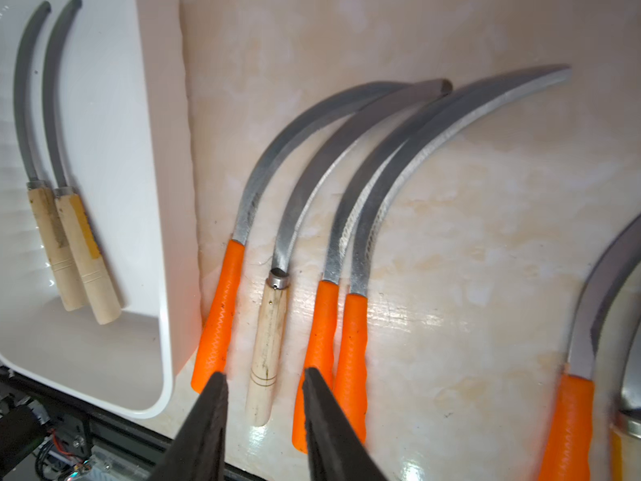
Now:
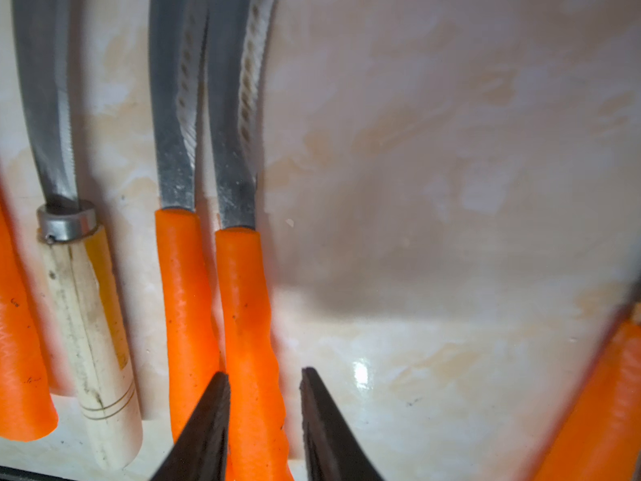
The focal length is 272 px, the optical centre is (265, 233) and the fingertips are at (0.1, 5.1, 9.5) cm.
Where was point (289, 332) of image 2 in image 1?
[374, 355]
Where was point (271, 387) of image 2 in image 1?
[359, 386]
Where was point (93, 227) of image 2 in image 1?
[288, 284]
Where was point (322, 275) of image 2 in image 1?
[396, 324]
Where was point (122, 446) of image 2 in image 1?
[265, 409]
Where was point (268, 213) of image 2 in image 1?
[371, 289]
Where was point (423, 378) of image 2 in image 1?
[454, 398]
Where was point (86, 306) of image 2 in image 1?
[278, 320]
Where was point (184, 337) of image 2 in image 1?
[320, 344]
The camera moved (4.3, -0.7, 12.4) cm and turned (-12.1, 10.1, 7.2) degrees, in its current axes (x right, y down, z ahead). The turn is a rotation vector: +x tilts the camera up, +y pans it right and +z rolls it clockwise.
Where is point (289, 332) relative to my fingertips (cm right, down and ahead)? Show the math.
Match in image 1: (374, 355)
Lens distortion: small, but non-square pixels can throw off triangulation
Depth: about 11.6 cm
Right of the camera: about 1.0 cm
Down from the camera: about 4.0 cm
Offset = (right, down, depth) - fingertips = (1.0, 4.0, 11.6) - (0.1, 5.1, 9.5) = (0.9, -1.1, 2.1) cm
If I closed now, would that point be between the fingertips? no
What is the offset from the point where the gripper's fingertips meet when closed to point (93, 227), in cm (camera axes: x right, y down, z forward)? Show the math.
Match in image 1: (288, 284)
Lens distortion: small
With the camera's turn undone = (288, 284) rotated by (12.1, -10.1, -7.2) degrees = (242, 226)
Disparity in x = 242 - 93 = 149 px
Pixels from centre = 242 - 265 = -23 px
Depth = (focal length * move right - pixels from centre * move ahead) / disparity = (272 * 4.3 - (-23) * 12.4) / 149 = (1169.6 - (-285.2)) / 149 = 1454.8 / 149 = 9.8 cm
Right of the camera = (x - centre x) * depth / focal length = (93 - 265) * 9.8 / 272 = -6.2 cm
Down from the camera = (y - centre y) * depth / focal length = (227 - 233) * 9.8 / 272 = -0.2 cm
Offset = (right, down, depth) - fingertips = (-6.2, -0.2, 9.8) - (0.1, 5.1, 9.5) = (-6.3, -5.3, 0.3) cm
If I closed now, would that point be between the fingertips? no
